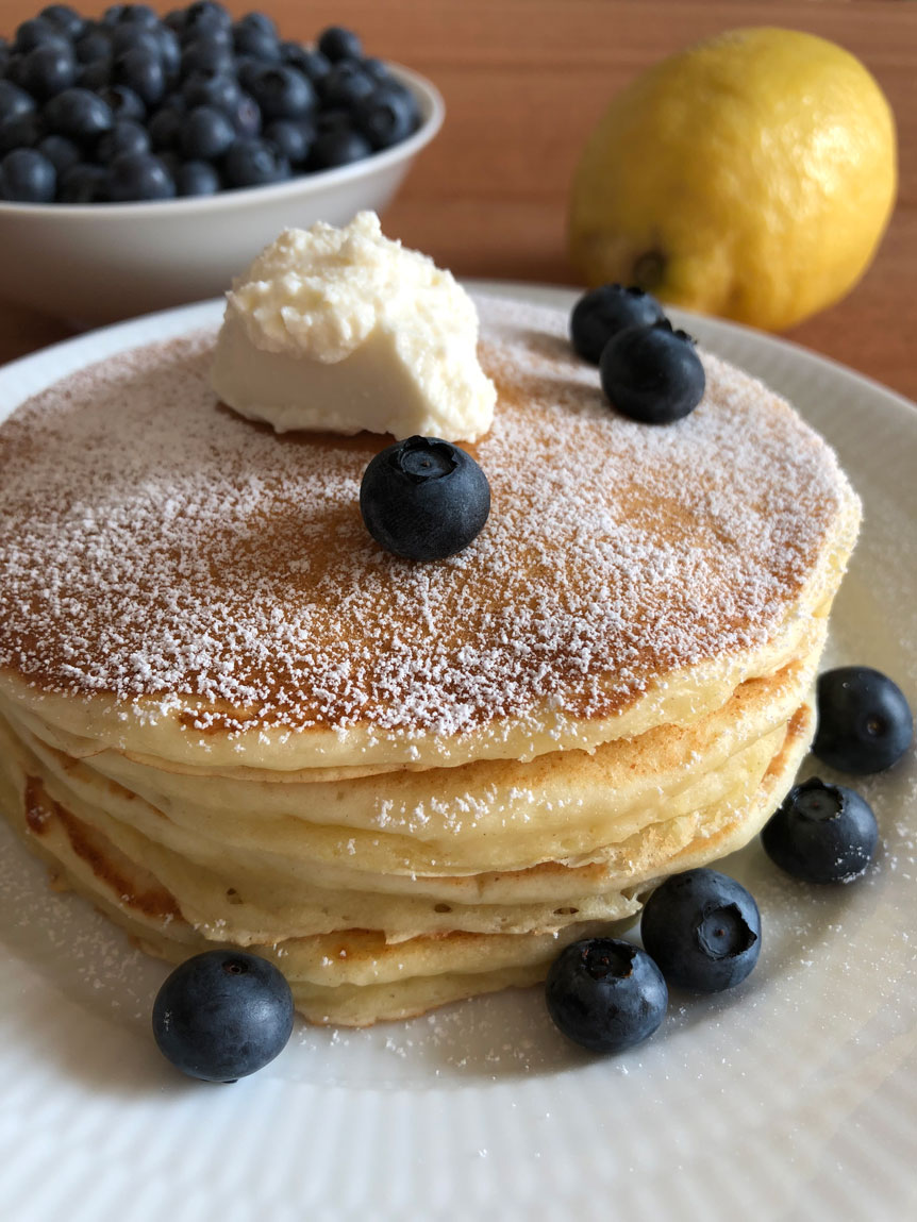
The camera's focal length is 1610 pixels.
What's the camera's distance to the blueberry seen at (222, 1016)? Give it in inches.
Answer: Approx. 7.5 inches.
Quick one: depth of the spot at (770, 615)? Give it in inches.
Answer: Approx. 8.1 inches.
Answer this for the image: the lemon closer to the camera than the whipped cream dollop? Yes or no?
Answer: No.
Tell me: the spot at (249, 119) or the spot at (657, 658), which is nearer the camera?
Answer: The spot at (657, 658).
